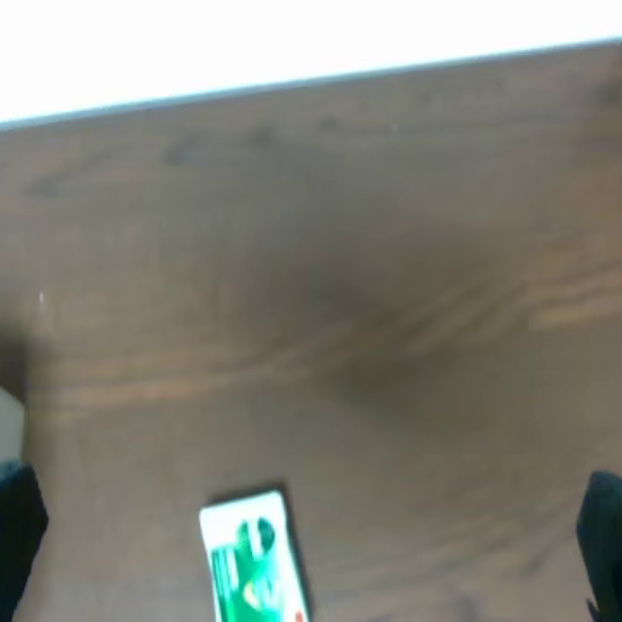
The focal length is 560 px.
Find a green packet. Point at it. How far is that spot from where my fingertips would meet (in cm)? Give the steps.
Where the fingertips would meet: at (301, 514), depth ≈ 9.5 cm
Green packet: at (244, 524), depth ≈ 37.2 cm
Ahead = object depth - fingertip depth = 37.2 - 9.5 = 27.7 cm
Right of the fingertips ≈ -3.8 cm
Down from the fingertips ≈ 10.9 cm
Straight-line distance = √(ahead² + right² + down²) = √(27.7² + (-3.8)² + 10.9²) = 30.0 cm
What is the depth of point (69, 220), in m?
0.53
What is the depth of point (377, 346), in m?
0.47
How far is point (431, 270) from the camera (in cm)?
50.5
